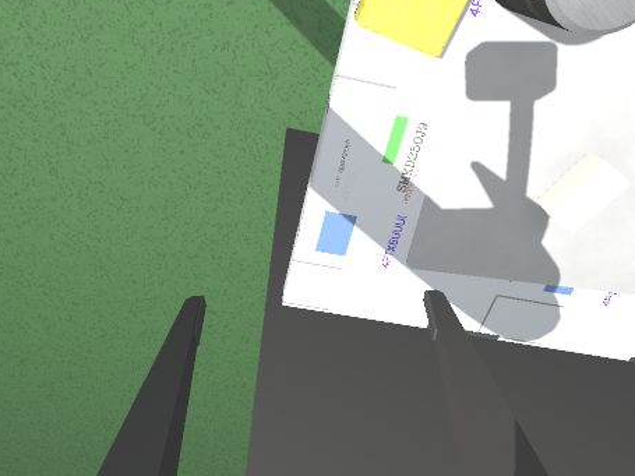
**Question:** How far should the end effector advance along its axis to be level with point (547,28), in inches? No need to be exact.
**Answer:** That'd be 11 in.

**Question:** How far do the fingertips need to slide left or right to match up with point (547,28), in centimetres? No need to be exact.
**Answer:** From here, 19 cm right.

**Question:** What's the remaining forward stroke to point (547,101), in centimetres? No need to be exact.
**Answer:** 27 cm or so.

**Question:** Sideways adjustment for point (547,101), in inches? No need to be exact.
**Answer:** Close to 8 in right.

